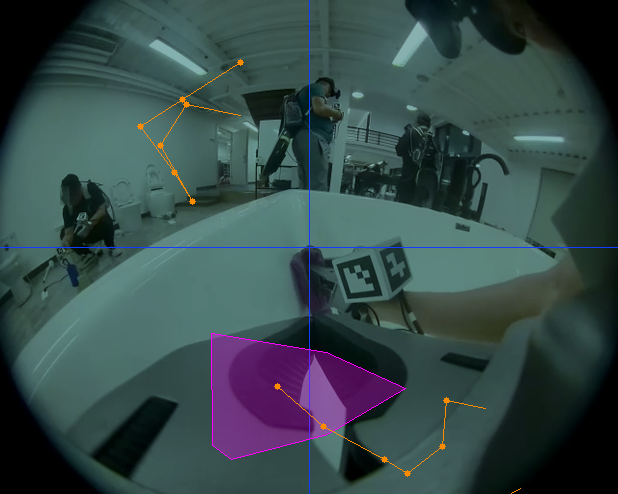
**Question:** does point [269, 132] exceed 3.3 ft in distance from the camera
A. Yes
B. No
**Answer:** A. Yes

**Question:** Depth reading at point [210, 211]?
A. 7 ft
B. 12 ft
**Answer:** A. 7 ft

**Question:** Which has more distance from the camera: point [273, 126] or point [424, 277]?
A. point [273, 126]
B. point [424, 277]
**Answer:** A. point [273, 126]

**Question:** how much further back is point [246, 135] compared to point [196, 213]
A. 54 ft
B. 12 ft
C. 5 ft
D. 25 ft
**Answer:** C. 5 ft

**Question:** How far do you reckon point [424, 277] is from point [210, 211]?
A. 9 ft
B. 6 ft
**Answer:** A. 9 ft

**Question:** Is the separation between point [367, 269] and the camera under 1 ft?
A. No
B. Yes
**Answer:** B. Yes

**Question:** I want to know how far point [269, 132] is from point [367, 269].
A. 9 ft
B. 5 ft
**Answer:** A. 9 ft

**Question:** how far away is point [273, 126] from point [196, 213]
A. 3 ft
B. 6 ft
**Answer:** B. 6 ft

